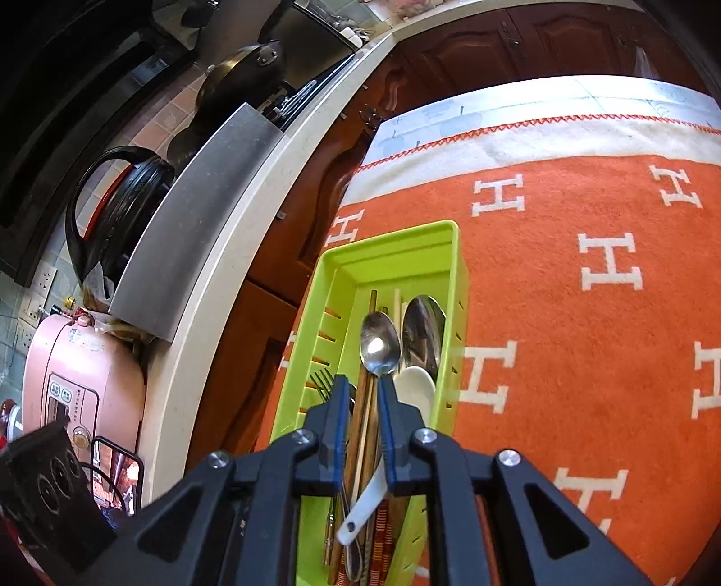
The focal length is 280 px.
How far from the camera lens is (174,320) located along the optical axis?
26.9 cm

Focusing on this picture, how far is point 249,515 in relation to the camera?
4.6 centimetres

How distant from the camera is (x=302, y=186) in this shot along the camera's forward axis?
35.3cm

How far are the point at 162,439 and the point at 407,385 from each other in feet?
0.84

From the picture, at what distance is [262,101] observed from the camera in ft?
1.64

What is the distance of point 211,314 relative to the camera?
0.26 metres

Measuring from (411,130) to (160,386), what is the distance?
47.1 centimetres

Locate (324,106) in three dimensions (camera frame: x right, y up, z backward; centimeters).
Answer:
(-5.9, 32.2, -34.4)

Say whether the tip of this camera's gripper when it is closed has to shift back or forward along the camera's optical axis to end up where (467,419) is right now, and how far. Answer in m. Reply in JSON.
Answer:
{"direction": "forward", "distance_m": 0.020}

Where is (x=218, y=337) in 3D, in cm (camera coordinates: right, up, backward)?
(-15.0, -2.8, -26.3)

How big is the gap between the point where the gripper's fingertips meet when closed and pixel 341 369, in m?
0.10

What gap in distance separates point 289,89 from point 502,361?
0.73 meters

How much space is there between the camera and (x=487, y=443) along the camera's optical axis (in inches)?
5.30

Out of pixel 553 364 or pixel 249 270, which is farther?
pixel 249 270

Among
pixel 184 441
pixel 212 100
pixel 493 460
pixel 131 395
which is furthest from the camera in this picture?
pixel 212 100

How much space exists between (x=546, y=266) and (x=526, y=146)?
139 millimetres

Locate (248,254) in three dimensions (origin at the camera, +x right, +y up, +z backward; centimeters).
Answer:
(-12.5, 6.3, -28.5)

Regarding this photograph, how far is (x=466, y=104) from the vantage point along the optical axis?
0.936 feet

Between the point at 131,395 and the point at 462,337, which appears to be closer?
the point at 462,337

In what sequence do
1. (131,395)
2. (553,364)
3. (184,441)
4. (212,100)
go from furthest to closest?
(212,100) → (131,395) → (184,441) → (553,364)

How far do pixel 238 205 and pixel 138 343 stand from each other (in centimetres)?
28.2

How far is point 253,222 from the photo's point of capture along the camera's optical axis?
11.25 inches

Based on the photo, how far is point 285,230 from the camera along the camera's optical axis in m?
0.34

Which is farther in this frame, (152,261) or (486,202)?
(152,261)

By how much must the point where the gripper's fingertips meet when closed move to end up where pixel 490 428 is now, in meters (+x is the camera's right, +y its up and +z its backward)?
(0.074, -0.032, -0.009)

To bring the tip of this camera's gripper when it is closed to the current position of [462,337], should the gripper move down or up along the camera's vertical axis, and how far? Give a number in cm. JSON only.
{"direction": "up", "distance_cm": 2.0}

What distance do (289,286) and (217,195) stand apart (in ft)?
0.52
